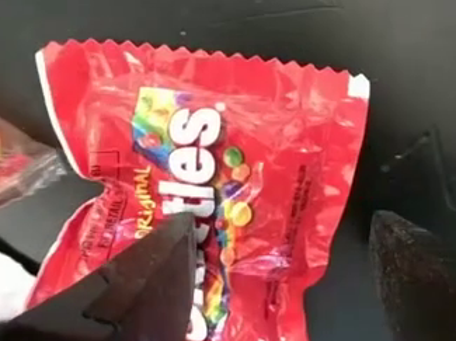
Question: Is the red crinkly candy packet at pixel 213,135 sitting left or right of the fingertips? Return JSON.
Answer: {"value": "left"}

